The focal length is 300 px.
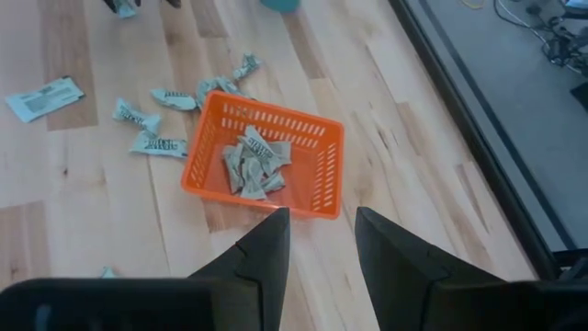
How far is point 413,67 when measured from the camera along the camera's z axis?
0.50 metres

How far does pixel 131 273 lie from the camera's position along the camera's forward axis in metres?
0.28

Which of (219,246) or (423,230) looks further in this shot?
(423,230)

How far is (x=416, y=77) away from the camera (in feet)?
1.62

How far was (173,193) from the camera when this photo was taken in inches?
12.47

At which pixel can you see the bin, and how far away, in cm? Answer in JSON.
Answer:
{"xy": [266, 110], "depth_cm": 32.7}

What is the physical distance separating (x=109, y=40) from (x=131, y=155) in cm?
16.0

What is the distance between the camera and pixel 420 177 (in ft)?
1.36

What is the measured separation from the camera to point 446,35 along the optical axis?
2127mm

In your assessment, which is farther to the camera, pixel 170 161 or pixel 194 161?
pixel 170 161

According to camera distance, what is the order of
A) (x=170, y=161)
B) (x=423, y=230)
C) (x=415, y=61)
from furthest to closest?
(x=415, y=61) > (x=423, y=230) > (x=170, y=161)

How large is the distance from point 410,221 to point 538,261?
0.20 metres

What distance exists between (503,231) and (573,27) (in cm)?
316.4

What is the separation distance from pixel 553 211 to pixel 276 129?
2.10m

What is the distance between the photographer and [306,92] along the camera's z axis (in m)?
0.42

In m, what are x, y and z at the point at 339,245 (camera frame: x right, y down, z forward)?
(0.051, 0.089, 0.345)

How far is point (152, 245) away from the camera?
0.960 ft

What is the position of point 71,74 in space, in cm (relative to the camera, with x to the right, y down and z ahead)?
(-25.4, -10.6, 33.6)
